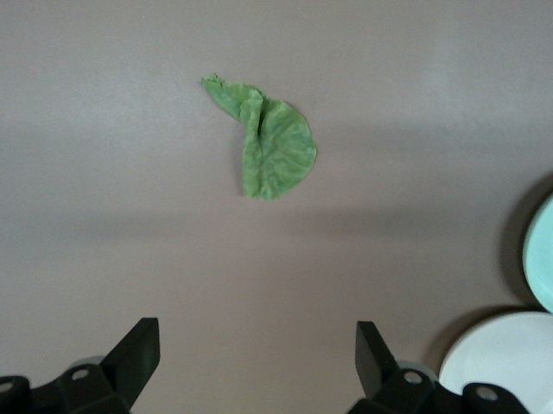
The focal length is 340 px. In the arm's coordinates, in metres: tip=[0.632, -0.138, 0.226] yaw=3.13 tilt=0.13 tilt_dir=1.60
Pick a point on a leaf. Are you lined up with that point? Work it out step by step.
Leaf: pixel (279, 153)
Spot straight below the gripper: (269, 220)
Gap right in the image: about 0.013 m
Gap up in the image: about 0.078 m
Image right, in the arm's axes = (cos(yaw), sin(yaw)) = (cos(3.13), sin(3.13)) = (-1.000, 0.012)
Image up, in the arm's axes = (-sin(yaw), cos(yaw)) = (-0.012, -1.000)
Move = gap right * image right + gap up * image up = 0.013 * (-1.000, 0.012) + 0.078 * (-0.012, -1.000) = (-0.014, -0.078) m
New position = tip + move = (0.632, -0.138) + (-0.014, -0.078) = (0.618, -0.216) m
Length of the move = sqrt((-0.014)^2 + (-0.078)^2) = 0.079 m
Lined up (within 0.02 m)? 0.079 >= 0.02, so no
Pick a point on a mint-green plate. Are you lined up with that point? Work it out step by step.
Mint-green plate: pixel (538, 241)
Spot straight below the gripper: (269, 220)
Gap right in the image: about 0.314 m
Gap up in the image: about -0.029 m
Image right, in the arm's axes = (cos(yaw), sin(yaw)) = (cos(3.13), sin(3.13)) = (-1.000, 0.012)
Image up, in the arm's axes = (-sin(yaw), cos(yaw)) = (-0.012, -1.000)
Move = gap right * image right + gap up * image up = 0.314 * (-1.000, 0.012) + (-0.029) * (-0.012, -1.000) = (-0.314, 0.033) m
New position = tip + move = (0.632, -0.138) + (-0.314, 0.033) = (0.318, -0.105) m
Length of the move = sqrt((-0.314)^2 + 0.033^2) = 0.316 m
Lined up (within 0.02 m)? 0.316 >= 0.02, so no
